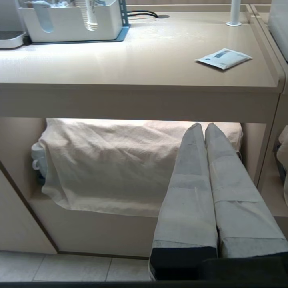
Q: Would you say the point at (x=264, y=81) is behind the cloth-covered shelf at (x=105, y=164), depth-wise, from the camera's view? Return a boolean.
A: false
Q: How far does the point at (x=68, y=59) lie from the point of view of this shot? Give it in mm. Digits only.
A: 764
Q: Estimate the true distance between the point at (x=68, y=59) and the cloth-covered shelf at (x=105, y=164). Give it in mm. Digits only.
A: 375
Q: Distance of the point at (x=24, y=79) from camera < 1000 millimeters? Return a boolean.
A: true
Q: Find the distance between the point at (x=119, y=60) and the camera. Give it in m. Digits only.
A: 0.729
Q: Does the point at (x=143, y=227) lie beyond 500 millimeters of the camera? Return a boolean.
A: true
